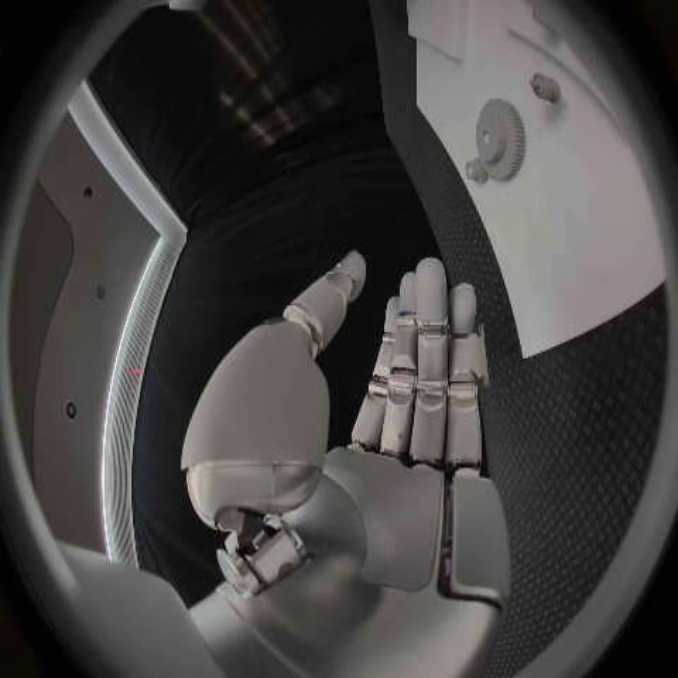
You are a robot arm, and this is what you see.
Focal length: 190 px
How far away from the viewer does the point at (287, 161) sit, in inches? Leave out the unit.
45.1

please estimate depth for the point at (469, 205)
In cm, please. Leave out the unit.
18.5

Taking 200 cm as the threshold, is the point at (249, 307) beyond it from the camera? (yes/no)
No.

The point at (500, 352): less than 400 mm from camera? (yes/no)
Yes.

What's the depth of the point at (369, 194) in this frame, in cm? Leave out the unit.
102.4

